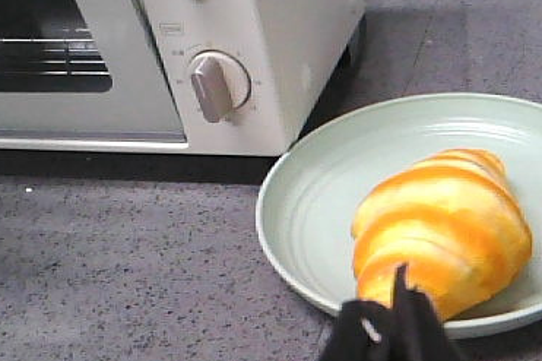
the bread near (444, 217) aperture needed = 77 mm
